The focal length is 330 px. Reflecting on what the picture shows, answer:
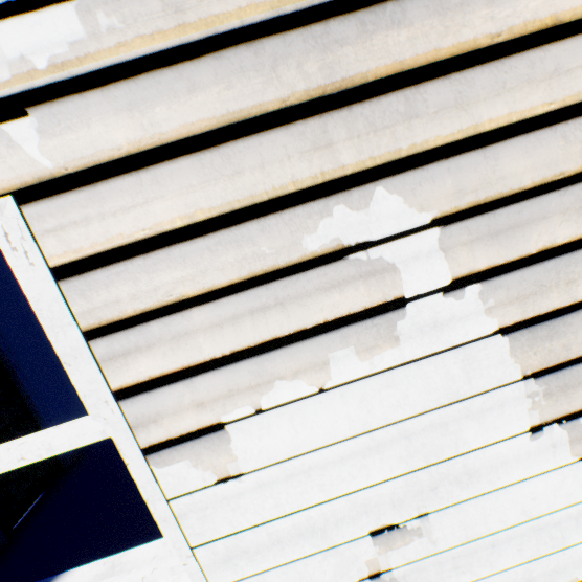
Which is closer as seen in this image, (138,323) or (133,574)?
(138,323)

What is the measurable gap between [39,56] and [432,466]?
190cm

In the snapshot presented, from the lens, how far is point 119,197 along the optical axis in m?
1.05

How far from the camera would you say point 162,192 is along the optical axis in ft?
3.47

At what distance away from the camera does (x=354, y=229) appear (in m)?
1.12

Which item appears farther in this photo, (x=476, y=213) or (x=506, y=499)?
(x=506, y=499)

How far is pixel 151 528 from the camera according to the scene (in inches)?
120

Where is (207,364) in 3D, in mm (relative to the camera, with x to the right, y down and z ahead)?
(-288, 259, 1175)

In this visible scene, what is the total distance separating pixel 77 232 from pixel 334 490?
4.29 feet

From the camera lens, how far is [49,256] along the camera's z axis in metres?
1.07

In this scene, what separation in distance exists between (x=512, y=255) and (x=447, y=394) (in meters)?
0.57

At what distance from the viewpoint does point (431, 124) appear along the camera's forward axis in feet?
3.52

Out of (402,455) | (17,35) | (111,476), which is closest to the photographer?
(17,35)

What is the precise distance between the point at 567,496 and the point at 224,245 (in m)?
1.82

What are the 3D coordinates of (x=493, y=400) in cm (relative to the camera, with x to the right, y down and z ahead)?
(81, 44, 129)

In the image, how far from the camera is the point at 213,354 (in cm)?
117

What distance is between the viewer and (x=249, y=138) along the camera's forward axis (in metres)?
1.05

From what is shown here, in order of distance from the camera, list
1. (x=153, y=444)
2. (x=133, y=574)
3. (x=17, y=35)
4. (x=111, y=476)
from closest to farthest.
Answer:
(x=17, y=35)
(x=153, y=444)
(x=133, y=574)
(x=111, y=476)

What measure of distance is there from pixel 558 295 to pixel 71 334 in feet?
5.64

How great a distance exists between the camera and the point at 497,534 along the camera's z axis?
142cm

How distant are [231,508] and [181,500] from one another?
19 cm

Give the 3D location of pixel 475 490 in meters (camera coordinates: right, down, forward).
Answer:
(0.79, 0.85, 1.36)

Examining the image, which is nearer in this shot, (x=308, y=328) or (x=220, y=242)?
(x=220, y=242)
